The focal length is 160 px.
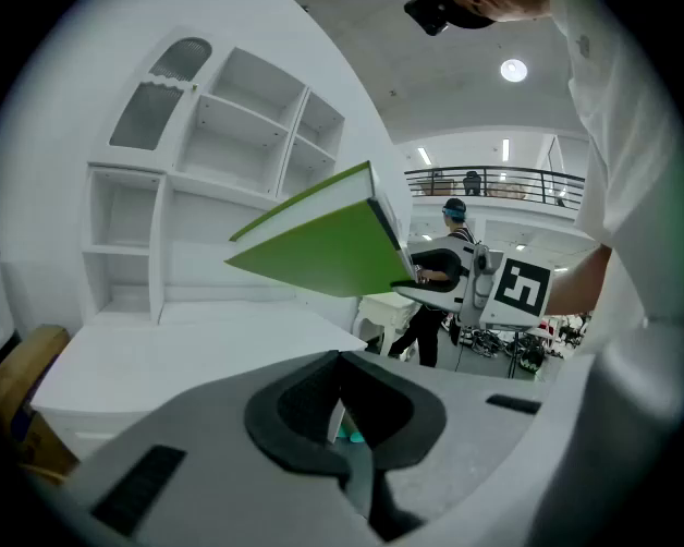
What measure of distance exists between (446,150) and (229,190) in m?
5.440

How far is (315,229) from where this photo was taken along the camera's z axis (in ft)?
0.339

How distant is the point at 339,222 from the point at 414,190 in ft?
15.687

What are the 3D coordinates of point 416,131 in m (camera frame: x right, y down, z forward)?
(1.992, -3.802, 3.369)

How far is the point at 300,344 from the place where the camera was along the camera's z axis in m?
0.534

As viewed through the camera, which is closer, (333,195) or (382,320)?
(333,195)

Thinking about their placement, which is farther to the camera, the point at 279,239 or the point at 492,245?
the point at 492,245

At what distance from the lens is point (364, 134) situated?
1.183 metres

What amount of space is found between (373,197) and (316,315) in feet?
2.702

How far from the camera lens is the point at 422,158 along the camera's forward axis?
398.7 cm

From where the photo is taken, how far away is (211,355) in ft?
1.156

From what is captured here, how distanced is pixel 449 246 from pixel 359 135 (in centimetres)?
147.1

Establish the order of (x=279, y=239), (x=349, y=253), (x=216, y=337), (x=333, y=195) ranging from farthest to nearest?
1. (x=216, y=337)
2. (x=349, y=253)
3. (x=279, y=239)
4. (x=333, y=195)

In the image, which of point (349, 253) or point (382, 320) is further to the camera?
point (382, 320)

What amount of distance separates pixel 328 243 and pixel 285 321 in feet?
2.166

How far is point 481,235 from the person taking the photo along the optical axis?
287.1 cm

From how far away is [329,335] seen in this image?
2.153 feet

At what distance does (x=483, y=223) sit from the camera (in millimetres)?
2851

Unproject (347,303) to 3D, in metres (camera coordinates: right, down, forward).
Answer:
(0.054, 0.272, 1.471)

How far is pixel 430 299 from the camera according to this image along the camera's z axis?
0.641 ft

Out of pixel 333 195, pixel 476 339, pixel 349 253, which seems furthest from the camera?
pixel 476 339

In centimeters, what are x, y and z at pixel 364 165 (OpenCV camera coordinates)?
(1.3, -6.4, 8.7)

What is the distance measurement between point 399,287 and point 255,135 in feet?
2.887
